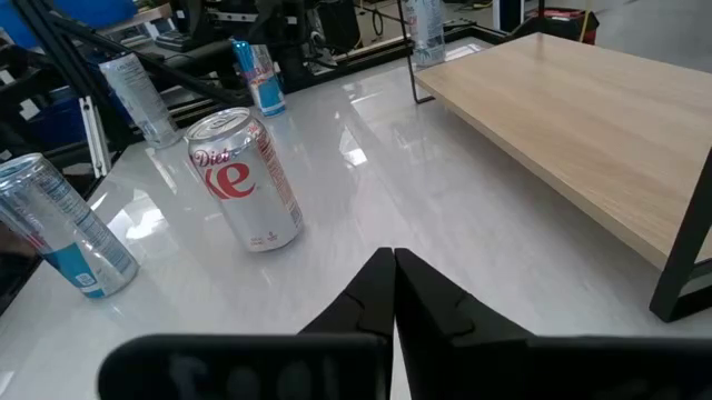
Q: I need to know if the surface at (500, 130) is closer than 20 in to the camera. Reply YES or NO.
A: YES
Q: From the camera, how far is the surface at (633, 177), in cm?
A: around 24.0 cm
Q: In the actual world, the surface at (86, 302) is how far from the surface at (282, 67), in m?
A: around 0.519 m
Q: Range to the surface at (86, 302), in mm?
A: around 351 mm
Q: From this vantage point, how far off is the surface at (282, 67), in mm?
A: around 703 mm
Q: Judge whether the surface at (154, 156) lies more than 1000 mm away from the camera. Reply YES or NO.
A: NO
